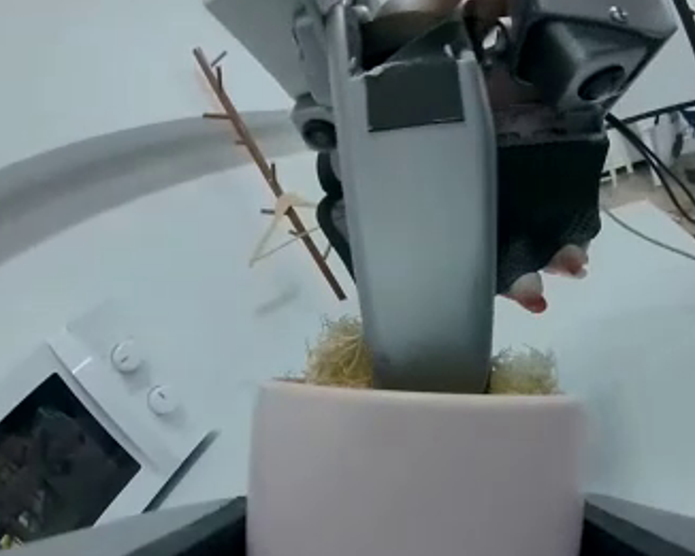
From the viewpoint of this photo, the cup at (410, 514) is 5 cm away.
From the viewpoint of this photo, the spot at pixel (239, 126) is 109 cm away.
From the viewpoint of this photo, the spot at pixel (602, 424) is 14 cm away.
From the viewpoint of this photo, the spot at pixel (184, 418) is 41 cm away.
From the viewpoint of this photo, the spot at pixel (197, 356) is 93 cm away.
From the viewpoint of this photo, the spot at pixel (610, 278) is 26 cm away.
